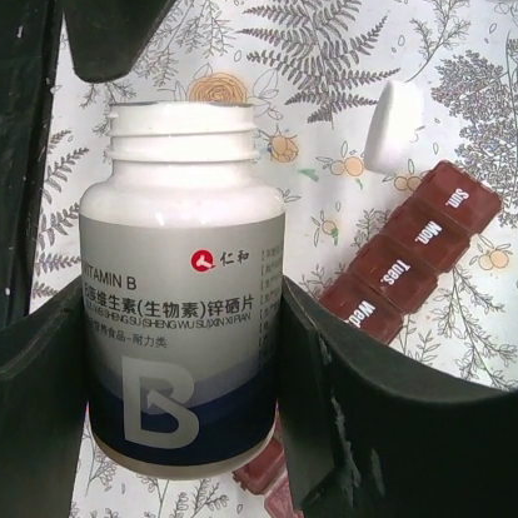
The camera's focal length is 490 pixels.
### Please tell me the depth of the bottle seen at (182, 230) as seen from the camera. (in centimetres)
roughly 10 cm

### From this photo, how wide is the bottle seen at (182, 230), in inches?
roughly 2 in

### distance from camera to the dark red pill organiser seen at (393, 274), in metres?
roughly 0.25 m

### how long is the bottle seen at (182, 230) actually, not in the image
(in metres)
roughly 0.08 m

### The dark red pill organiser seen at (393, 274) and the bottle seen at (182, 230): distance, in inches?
roughly 7 in

